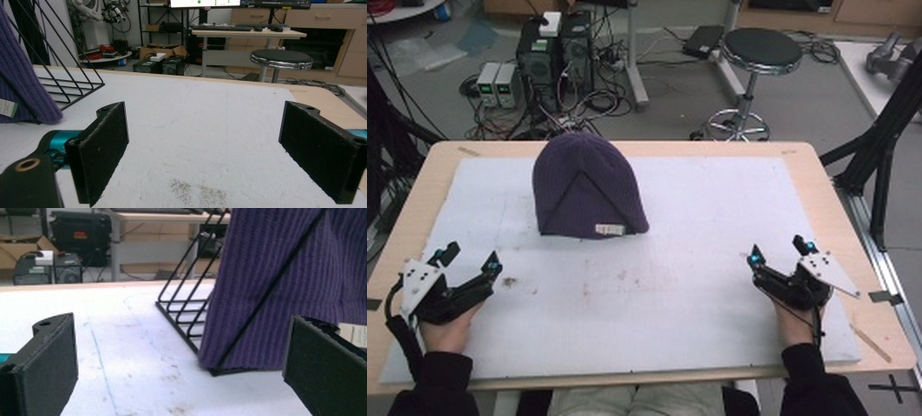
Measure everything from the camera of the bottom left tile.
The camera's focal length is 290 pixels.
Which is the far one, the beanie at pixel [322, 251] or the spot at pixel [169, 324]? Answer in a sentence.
Of the beanie at pixel [322, 251] and the spot at pixel [169, 324], the camera is farther from the spot at pixel [169, 324].
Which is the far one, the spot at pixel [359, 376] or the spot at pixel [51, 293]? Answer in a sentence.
Of the spot at pixel [359, 376] and the spot at pixel [51, 293], the camera is farther from the spot at pixel [51, 293].
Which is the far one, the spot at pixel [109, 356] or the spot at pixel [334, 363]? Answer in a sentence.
Of the spot at pixel [109, 356] and the spot at pixel [334, 363], the camera is farther from the spot at pixel [109, 356].
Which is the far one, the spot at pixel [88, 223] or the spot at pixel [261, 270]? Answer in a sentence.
Of the spot at pixel [88, 223] and the spot at pixel [261, 270], the camera is farther from the spot at pixel [88, 223].
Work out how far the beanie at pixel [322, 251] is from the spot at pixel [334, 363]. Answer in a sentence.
Measured in 3D, the distance from the beanie at pixel [322, 251] to the spot at pixel [334, 363] is 0.178 m.
